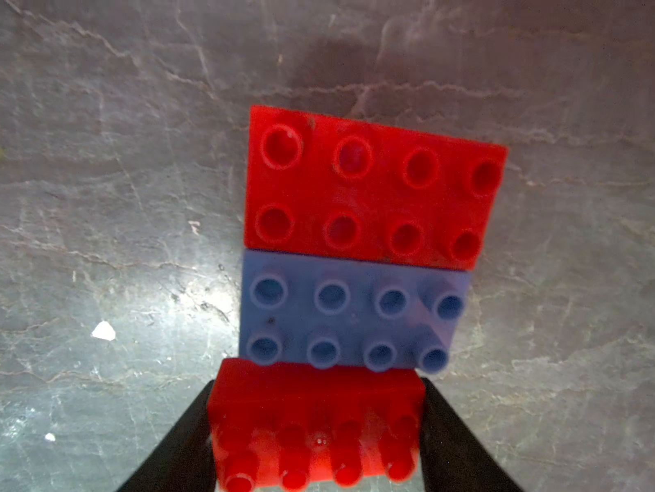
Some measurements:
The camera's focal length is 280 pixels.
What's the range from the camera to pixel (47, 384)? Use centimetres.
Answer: Approx. 11.8 cm
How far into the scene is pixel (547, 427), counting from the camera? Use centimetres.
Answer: Approx. 16.1 cm
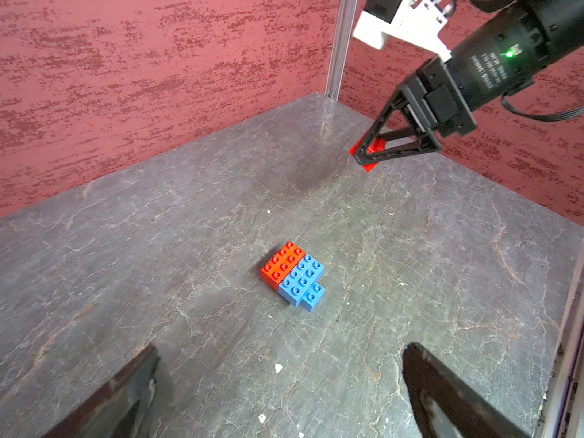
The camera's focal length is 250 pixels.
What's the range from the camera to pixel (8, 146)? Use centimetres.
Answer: Approx. 36.6 cm
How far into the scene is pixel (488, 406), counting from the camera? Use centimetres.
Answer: Approx. 6.8 cm
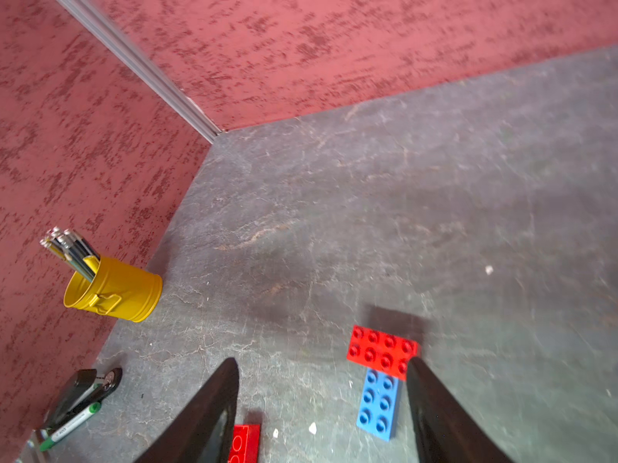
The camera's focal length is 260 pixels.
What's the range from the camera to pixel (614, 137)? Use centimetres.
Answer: Approx. 24.3 cm
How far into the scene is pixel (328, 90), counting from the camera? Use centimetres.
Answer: Approx. 50.0 cm
